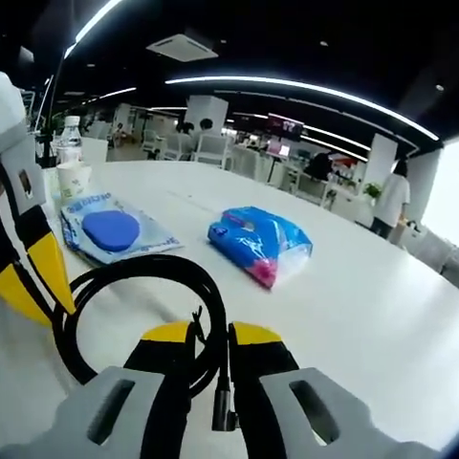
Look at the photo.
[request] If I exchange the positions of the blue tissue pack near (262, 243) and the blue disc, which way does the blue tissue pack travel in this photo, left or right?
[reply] left
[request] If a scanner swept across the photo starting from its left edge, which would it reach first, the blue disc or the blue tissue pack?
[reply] the blue disc
